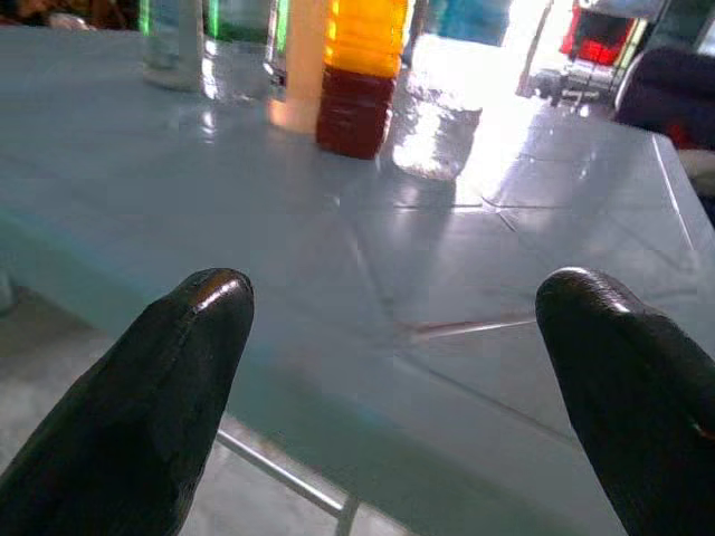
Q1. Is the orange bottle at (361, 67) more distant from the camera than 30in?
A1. No.

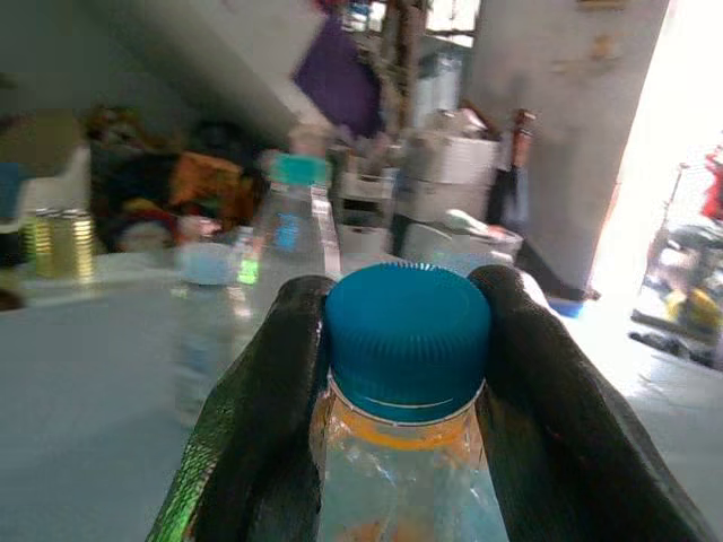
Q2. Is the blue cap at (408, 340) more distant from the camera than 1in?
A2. Yes.

